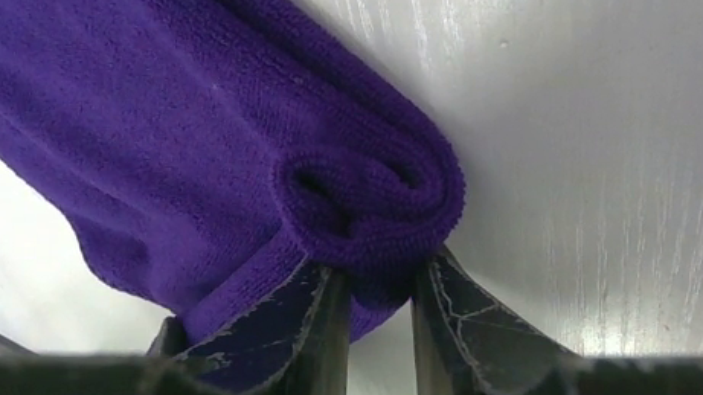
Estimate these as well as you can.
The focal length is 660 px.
Relative to the gripper, the deep purple towel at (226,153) is on the left.
Moving straight along its axis, the tool tip reaches the level of the deep purple towel after 0.9 in.
